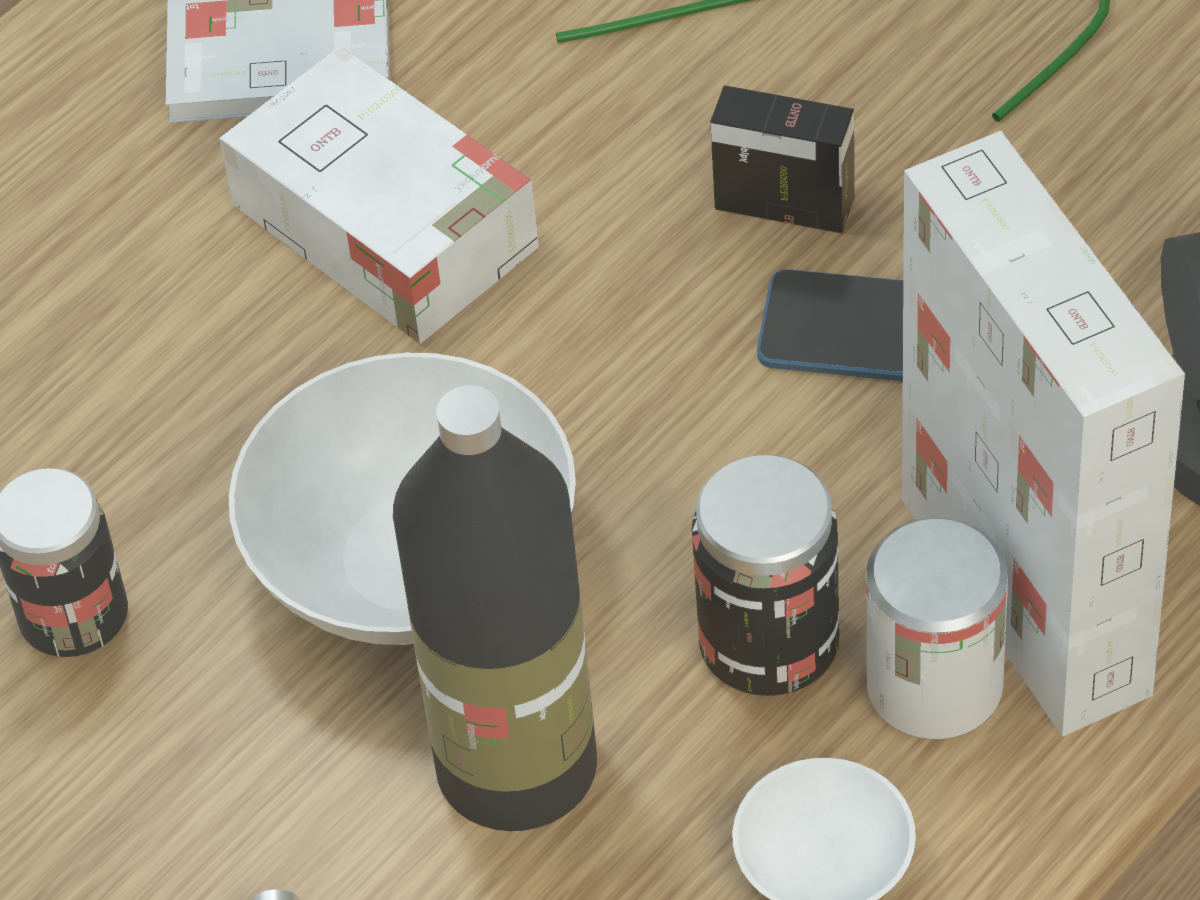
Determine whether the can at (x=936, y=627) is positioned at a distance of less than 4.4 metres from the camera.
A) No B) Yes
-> B) Yes
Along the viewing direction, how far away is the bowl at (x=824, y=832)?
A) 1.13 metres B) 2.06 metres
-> B) 2.06 metres
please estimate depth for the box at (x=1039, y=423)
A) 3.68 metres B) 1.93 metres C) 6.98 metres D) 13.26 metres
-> B) 1.93 metres
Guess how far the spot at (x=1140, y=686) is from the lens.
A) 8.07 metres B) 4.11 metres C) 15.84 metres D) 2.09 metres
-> D) 2.09 metres
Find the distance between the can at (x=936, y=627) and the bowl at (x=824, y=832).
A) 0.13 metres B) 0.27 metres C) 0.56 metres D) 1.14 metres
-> A) 0.13 metres
